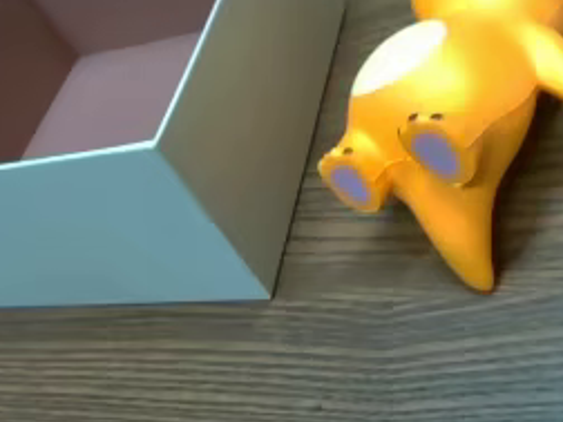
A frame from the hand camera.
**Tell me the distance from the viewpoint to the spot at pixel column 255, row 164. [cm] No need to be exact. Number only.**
28

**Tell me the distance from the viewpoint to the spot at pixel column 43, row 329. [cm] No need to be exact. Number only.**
33

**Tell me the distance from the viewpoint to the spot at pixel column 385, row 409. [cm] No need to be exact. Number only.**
24

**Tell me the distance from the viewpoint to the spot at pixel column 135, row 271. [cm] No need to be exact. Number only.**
29

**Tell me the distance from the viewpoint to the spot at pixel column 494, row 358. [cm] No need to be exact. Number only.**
23

